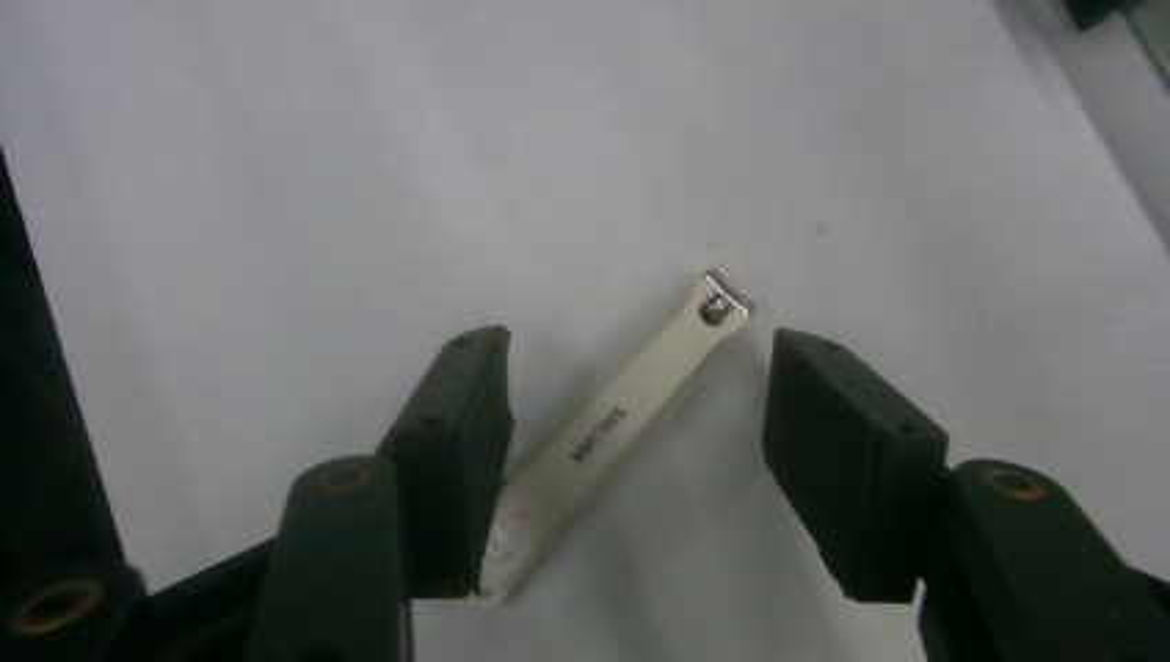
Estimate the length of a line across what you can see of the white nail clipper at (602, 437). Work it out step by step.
Real size ≈ 1.0 cm
Endpoints: (575, 414), (623, 455)
Apparent size = √((623 − 575)² + (455 − 414)²) = 63 px
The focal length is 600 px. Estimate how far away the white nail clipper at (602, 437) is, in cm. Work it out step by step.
Depth = focal length × real size / apparent size = 600 × 1.0 / 63 = 9.5 cm
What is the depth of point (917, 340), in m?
0.112
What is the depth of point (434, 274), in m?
0.116
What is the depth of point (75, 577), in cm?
5.2
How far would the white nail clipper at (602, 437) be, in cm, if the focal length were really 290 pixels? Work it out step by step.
Depth = focal length × real size / apparent size = 290 × 1.0 / 63 = 4.6 cm
